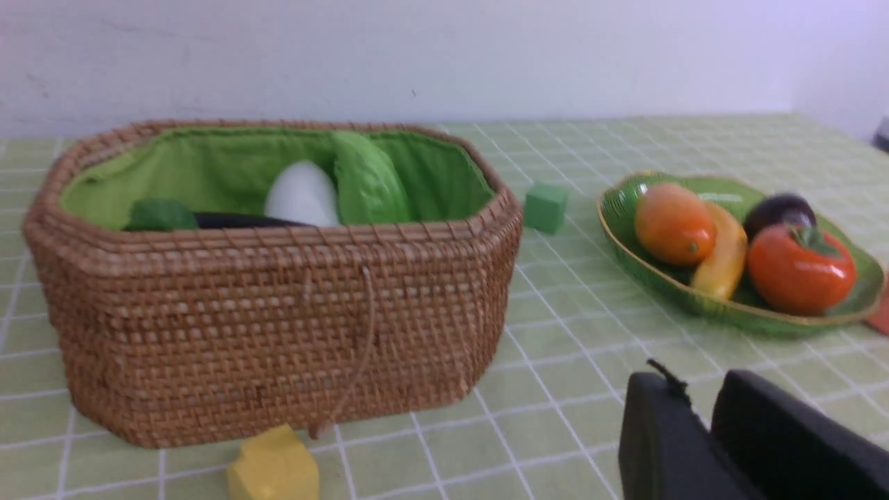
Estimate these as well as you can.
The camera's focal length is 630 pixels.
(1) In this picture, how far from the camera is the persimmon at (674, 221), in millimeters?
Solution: The camera is 545 mm from the persimmon at (674, 221).
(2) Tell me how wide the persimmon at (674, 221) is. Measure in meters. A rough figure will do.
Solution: Around 0.08 m, I'd say.
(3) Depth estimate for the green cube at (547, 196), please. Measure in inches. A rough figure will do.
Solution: About 24 in.
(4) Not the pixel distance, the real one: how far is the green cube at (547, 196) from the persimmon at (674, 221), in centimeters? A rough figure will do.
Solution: Approximately 12 cm.
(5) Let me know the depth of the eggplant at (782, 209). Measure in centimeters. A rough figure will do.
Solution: It's about 58 cm away.
